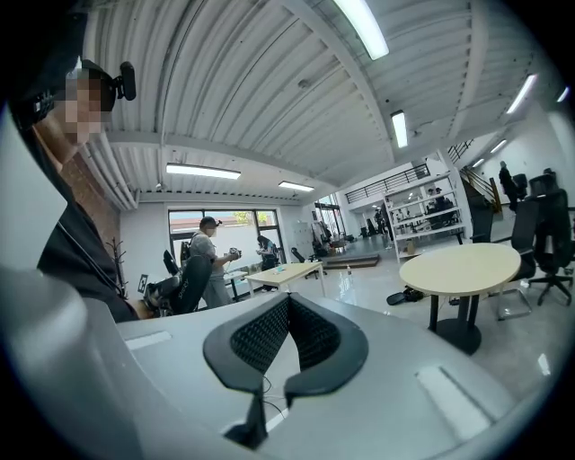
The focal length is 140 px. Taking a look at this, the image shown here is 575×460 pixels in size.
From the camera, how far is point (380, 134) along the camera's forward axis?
2.123 metres

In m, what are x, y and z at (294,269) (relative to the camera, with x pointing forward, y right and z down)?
(2.156, 0.085, 0.690)

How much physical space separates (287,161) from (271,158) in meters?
0.409

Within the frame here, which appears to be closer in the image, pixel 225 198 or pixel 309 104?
pixel 309 104

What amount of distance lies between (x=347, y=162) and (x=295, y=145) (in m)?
1.697

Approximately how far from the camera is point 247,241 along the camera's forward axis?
4.189 metres

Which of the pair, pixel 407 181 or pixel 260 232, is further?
pixel 407 181

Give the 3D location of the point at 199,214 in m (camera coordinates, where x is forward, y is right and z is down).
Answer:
(3.316, -2.455, -0.354)

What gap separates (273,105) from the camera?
1.351 meters

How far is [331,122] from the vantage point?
1792 millimetres

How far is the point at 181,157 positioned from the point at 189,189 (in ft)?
3.914

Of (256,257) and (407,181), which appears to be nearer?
(256,257)

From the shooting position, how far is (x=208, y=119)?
1.279m

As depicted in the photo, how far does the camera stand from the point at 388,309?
1436 millimetres

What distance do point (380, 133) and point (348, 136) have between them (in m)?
0.746

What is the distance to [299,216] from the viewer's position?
5669 mm

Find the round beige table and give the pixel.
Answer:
(467, 268)

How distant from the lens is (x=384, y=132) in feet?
5.983
